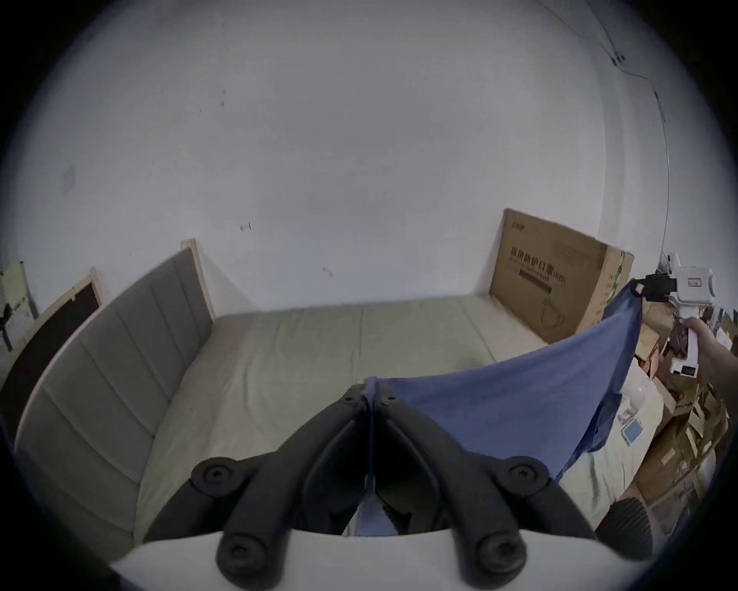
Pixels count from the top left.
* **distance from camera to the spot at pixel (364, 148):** 728 millimetres
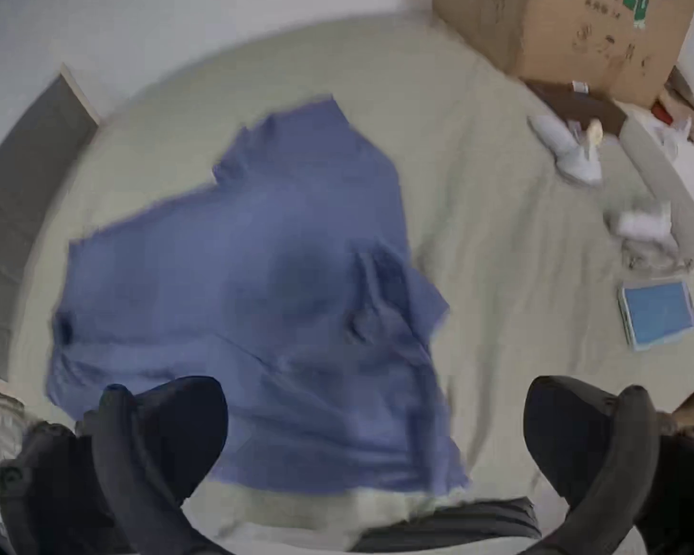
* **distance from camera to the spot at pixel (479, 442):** 185 millimetres
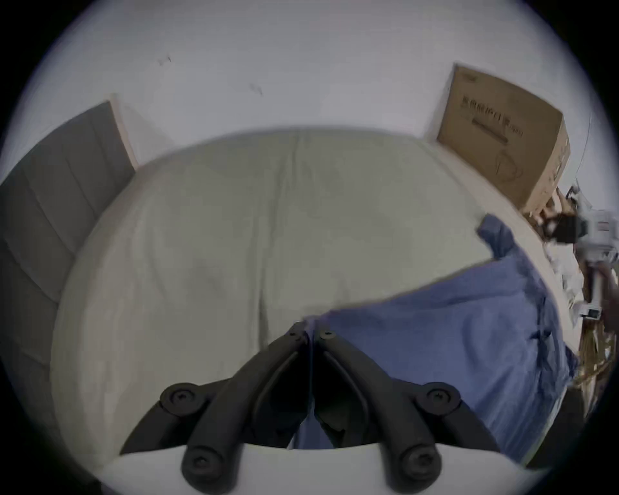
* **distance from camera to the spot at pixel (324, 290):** 199 millimetres
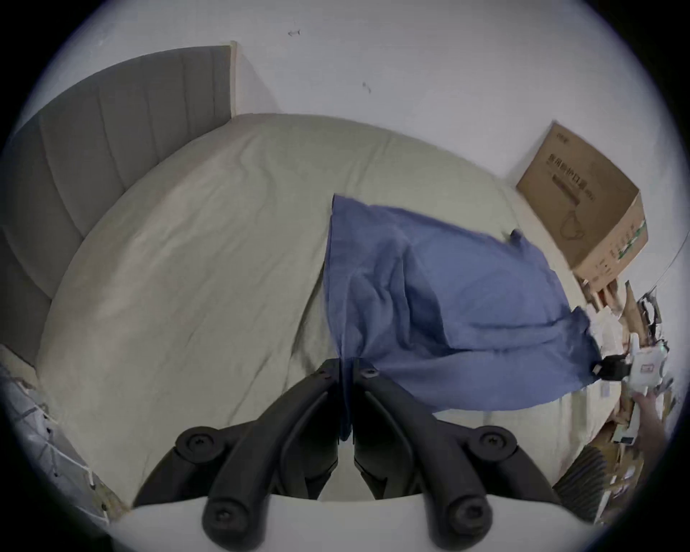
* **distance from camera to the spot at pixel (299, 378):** 173 millimetres
